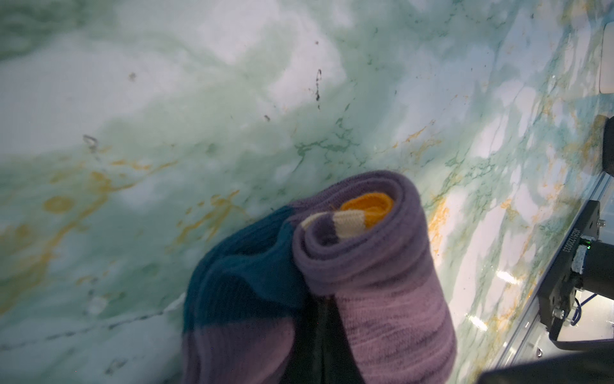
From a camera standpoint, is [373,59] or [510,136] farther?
[510,136]

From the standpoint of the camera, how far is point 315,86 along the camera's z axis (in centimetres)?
9.0

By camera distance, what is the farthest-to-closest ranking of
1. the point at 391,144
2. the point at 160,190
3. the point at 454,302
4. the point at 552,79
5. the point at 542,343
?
the point at 542,343 > the point at 552,79 > the point at 454,302 > the point at 391,144 > the point at 160,190

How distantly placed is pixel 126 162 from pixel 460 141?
0.174 meters

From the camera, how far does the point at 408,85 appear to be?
0.383 ft

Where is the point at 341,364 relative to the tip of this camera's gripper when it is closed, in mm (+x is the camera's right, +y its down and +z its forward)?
(7, -3, -35)

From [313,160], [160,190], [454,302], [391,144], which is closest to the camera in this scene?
[160,190]

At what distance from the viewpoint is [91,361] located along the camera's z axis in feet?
0.210

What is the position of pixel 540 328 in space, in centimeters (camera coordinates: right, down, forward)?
(26.9, 17.3, 26.2)

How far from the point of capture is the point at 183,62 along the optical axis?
6.8cm

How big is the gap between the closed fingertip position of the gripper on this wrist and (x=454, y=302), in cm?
12.8

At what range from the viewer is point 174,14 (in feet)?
0.214

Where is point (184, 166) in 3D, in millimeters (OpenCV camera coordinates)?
(-45, -3, 70)

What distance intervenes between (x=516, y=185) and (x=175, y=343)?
0.869ft

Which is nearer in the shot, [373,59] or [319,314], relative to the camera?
[319,314]

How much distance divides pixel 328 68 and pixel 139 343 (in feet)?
0.377

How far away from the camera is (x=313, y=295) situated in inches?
3.17

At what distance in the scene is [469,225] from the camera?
163mm

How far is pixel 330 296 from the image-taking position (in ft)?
0.276

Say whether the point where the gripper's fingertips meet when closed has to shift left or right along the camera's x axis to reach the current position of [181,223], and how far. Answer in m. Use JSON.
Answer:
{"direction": "left", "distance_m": 0.046}

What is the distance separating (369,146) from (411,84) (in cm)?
4.2

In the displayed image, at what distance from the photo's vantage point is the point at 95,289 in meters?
0.063

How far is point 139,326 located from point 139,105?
2.55 inches

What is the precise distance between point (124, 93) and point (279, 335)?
9.0 centimetres

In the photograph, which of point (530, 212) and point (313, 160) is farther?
point (530, 212)

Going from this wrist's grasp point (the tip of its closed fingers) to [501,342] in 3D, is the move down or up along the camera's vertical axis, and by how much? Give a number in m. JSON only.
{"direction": "down", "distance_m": 0.104}

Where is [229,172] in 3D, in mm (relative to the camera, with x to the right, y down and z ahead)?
(-33, -2, 77)
